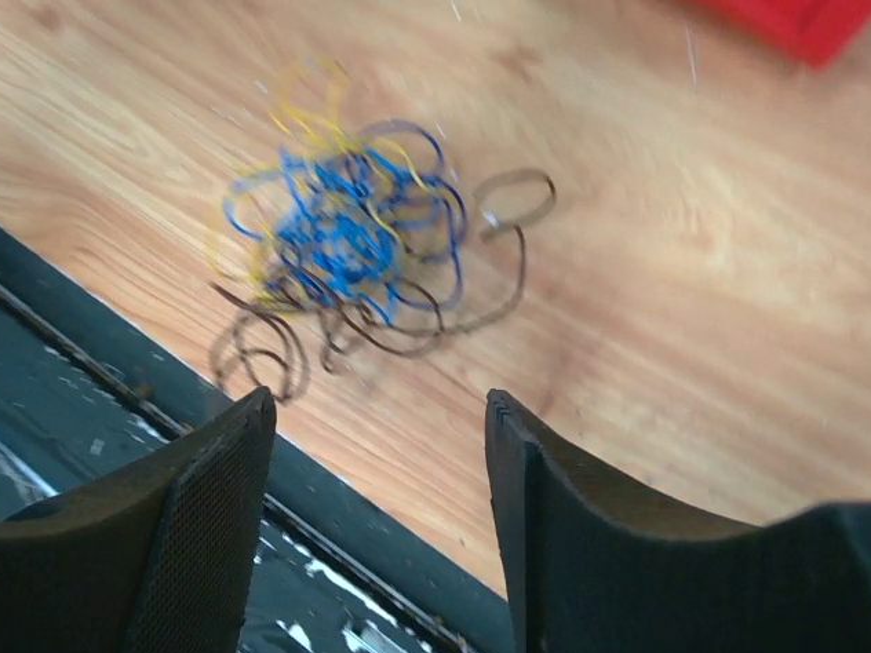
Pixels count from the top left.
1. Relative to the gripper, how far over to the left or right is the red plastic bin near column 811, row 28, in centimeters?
14 cm right
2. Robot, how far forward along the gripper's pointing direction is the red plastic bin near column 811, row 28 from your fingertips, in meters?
about 0.12 m
